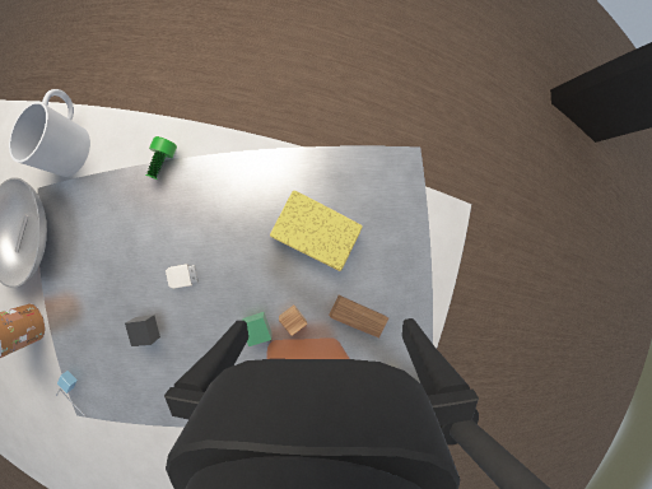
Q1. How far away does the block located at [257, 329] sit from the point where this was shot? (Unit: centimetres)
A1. ~35.6 centimetres

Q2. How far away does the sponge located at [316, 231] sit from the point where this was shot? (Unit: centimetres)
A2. ~36.5 centimetres

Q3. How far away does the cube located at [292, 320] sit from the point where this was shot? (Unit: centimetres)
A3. ~36.8 centimetres

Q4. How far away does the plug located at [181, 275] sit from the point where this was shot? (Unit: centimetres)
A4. ~36.1 centimetres

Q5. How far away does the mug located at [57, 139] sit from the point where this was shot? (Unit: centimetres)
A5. ~25.6 centimetres

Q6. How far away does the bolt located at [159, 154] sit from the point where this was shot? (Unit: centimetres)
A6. ~33.5 centimetres

